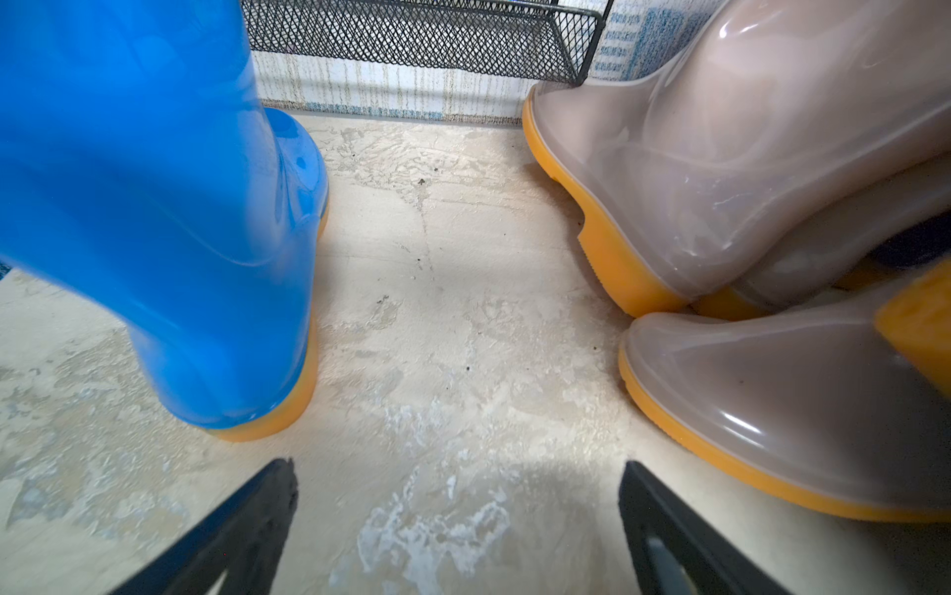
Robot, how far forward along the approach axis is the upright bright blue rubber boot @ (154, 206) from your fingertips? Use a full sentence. Along where the gripper points, the separation between its tips and the upright bright blue rubber boot @ (154, 206) is 1.4 centimeters.
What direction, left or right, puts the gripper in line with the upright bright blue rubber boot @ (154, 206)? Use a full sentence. To grasp the upright bright blue rubber boot @ (154, 206), the jaws have to slide left.
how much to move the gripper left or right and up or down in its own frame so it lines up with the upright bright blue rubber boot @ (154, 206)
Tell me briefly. You'd move 7.0 centimeters to the left and 6.9 centimeters up.
